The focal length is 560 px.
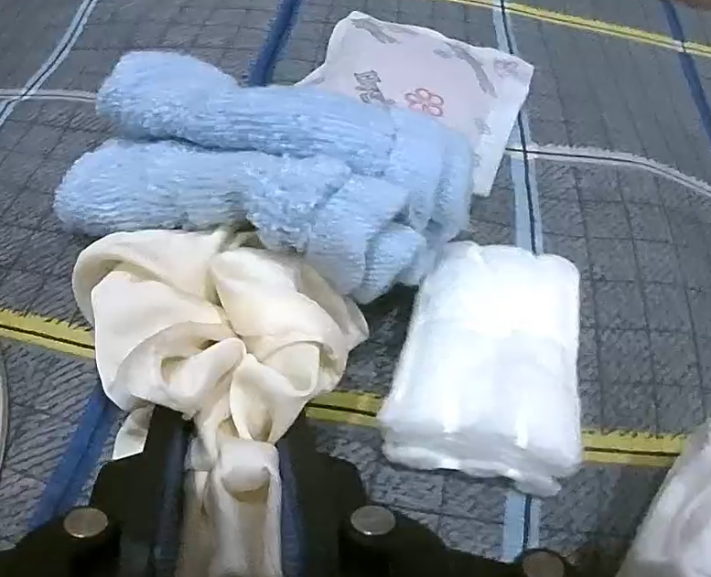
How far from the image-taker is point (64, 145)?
18.4 centimetres

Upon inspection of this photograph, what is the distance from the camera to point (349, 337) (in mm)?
124

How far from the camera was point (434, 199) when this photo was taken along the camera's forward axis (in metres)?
0.124

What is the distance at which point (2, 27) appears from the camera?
24.0 cm

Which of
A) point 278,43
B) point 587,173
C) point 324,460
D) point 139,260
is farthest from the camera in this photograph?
point 278,43

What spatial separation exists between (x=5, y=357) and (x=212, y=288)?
6.7 centimetres

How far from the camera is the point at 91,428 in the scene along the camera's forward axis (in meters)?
0.122

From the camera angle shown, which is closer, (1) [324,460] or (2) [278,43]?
(1) [324,460]

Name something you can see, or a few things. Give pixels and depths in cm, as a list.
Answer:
- light blue towel (270, 172): 12.0 cm
- cream scrunchie (224, 327): 11.1 cm
- white packet (425, 90): 19.2 cm
- folded white cloth (490, 364): 12.4 cm

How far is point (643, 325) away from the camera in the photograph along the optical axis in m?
0.152

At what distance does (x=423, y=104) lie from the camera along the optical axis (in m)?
0.187

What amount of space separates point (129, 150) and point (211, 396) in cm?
7.7

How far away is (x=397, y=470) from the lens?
0.404 feet

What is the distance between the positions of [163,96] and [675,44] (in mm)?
264

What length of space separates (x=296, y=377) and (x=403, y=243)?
3.6 centimetres

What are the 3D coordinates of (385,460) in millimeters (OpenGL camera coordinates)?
(8, -39, -124)

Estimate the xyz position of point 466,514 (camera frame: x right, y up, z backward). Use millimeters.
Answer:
(26, -50, -117)

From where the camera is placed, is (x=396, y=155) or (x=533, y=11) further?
(x=533, y=11)
